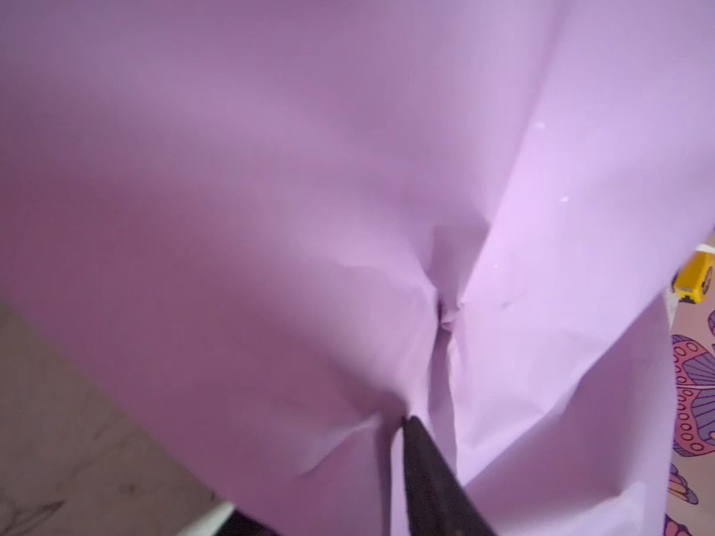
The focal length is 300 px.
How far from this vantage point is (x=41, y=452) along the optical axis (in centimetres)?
6.1

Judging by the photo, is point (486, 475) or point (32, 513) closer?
point (32, 513)

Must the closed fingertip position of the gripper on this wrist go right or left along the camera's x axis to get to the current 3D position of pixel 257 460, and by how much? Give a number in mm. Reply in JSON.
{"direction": "left", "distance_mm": 22}

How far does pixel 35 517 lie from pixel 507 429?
0.130 meters

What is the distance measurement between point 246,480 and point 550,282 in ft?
0.299

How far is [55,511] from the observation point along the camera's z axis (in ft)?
0.210

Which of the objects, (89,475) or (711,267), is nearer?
(89,475)

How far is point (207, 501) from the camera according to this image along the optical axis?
0.083 meters

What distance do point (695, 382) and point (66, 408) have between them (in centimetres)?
75.6

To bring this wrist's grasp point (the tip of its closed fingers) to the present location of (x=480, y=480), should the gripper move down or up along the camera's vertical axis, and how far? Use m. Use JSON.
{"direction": "down", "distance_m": 0.024}

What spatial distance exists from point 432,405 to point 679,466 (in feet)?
2.373

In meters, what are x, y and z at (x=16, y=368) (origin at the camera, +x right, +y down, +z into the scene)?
(-0.064, 0.018, 0.056)

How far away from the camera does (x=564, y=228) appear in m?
0.075

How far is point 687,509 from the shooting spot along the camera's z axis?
518 mm

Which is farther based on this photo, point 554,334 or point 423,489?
point 554,334

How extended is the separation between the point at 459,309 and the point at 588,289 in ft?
0.127

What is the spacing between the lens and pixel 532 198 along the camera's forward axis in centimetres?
6.8

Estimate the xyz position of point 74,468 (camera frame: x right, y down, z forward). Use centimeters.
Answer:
(-6.1, 4.0, 6.5)

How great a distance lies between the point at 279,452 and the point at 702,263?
1.804 ft

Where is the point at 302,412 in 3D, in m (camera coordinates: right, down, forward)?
(-0.014, 0.034, 0.077)

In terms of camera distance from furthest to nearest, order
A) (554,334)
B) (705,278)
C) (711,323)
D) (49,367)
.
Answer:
(711,323), (705,278), (554,334), (49,367)

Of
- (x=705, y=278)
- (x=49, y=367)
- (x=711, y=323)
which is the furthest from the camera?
(x=711, y=323)

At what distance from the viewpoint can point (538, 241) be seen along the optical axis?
76mm

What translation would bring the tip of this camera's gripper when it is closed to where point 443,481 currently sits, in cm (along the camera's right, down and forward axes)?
(2.1, -0.6, -2.8)

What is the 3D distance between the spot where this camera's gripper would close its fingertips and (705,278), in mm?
532

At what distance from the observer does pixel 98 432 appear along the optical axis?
0.216 ft

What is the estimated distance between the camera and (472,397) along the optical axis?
101mm
